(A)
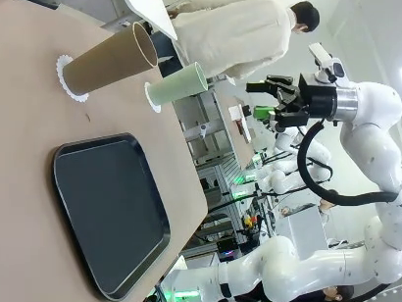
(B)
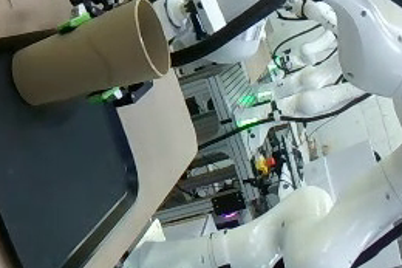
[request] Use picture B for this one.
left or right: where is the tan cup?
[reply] Left.
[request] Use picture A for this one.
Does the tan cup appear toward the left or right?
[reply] Left.
